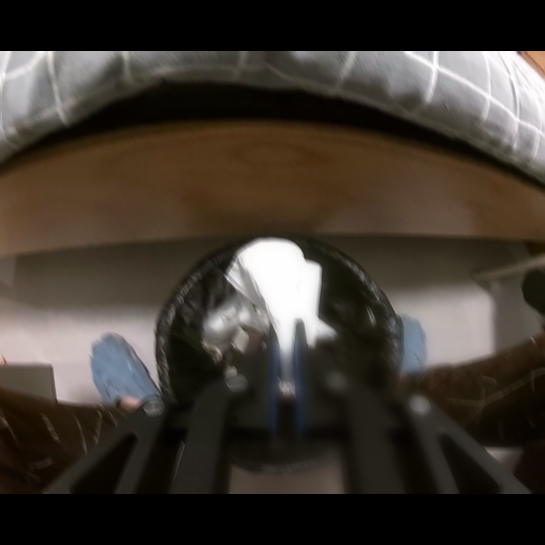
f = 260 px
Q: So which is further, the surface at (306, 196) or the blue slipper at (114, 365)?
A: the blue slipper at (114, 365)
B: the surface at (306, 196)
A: A
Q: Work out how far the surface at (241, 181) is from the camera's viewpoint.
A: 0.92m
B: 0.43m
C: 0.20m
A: C
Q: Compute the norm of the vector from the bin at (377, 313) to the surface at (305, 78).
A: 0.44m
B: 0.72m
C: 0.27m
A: C
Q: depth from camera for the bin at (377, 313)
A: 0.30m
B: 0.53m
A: A
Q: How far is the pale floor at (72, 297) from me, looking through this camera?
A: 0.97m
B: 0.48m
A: B
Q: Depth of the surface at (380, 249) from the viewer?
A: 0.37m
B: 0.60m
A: B
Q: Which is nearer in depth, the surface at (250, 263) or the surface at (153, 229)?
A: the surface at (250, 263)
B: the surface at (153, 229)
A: A
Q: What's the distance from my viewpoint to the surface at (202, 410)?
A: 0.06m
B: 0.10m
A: A
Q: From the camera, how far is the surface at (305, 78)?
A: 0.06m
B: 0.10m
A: B
